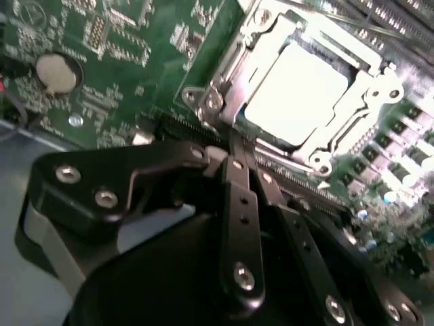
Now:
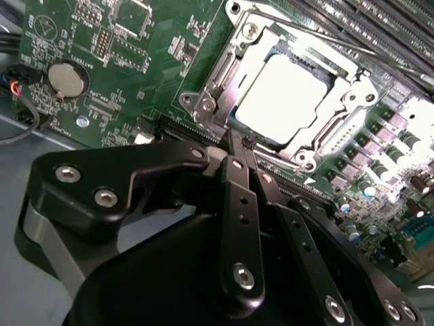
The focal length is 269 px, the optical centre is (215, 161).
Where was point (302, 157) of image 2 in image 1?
[316, 159]
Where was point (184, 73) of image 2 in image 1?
[187, 67]
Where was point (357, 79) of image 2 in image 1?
[381, 73]
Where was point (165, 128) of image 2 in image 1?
[167, 127]
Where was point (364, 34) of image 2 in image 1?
[391, 22]
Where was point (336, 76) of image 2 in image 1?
[357, 69]
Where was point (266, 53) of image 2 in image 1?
[280, 44]
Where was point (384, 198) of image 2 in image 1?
[404, 204]
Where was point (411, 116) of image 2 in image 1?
out of view
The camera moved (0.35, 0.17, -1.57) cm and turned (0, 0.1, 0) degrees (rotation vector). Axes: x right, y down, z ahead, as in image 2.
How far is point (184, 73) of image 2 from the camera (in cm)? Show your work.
Match in image 1: (187, 67)
Lens distortion: small
With the camera's turn undone = (187, 67) rotated by (0, -0.1, 0) degrees = (187, 67)
Parallax in y = 67 - 73 = -6 px, too small to triangulate
Depth by eye ≈ 15.5 cm
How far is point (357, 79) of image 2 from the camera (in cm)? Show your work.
Match in image 1: (381, 73)
Lens distortion: small
With the camera's turn undone = (381, 73) rotated by (0, -0.1, 0) degrees = (380, 73)
Parallax in x = 380 - 357 = 23 px
Pixels from centre = 380 - 215 = 165 px
Depth = (focal length * move right - pixels from centre * move ahead) / parallax = (269 * 0.35 - 165 * (-1.57)) / 23 = (94.15 - (-259.05)) / 23 = 353.2 / 23 = 15.4 cm
